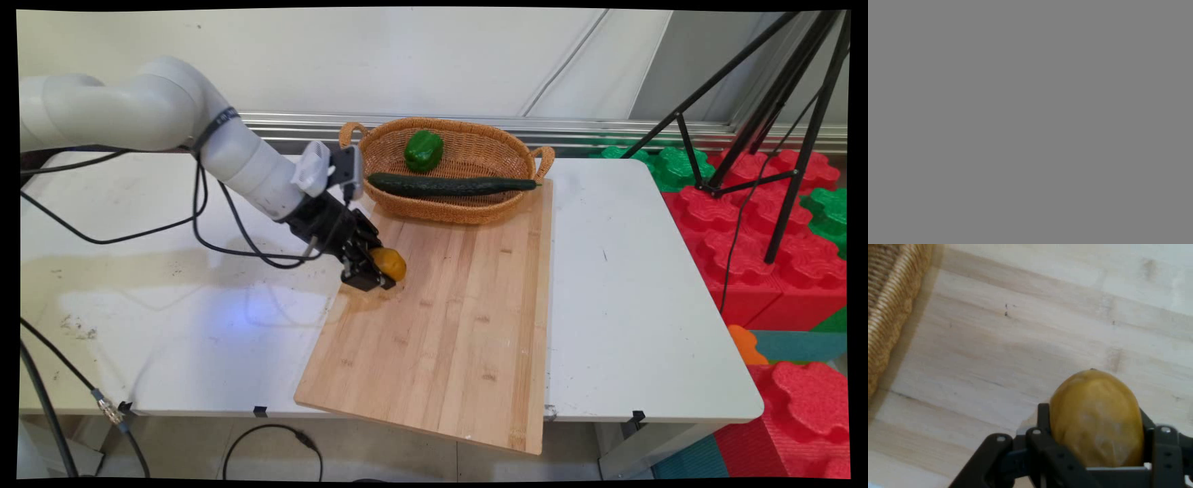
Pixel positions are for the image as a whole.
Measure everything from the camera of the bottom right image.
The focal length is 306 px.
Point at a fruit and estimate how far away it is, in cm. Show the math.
Position in the image: (1097, 418)
Edge pixels: (1050, 417), (1141, 417)
Apparent span = 1141 − 1050 = 91 px
Physical span ≈ 4.4 cm
Depth = focal length × physical span ÷ apparent span = 306 × 4.4 ÷ 91 = 14.8 cm
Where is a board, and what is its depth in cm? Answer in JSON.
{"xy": [1035, 340], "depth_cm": 26.2}
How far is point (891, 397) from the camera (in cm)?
24.5
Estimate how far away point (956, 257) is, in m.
0.288
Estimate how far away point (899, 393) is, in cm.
24.6
